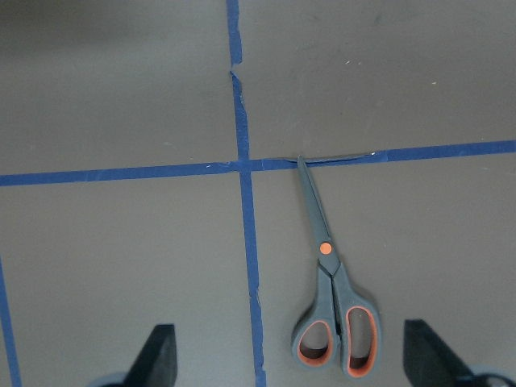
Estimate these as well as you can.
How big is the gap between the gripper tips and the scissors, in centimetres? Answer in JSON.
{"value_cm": 17.3}
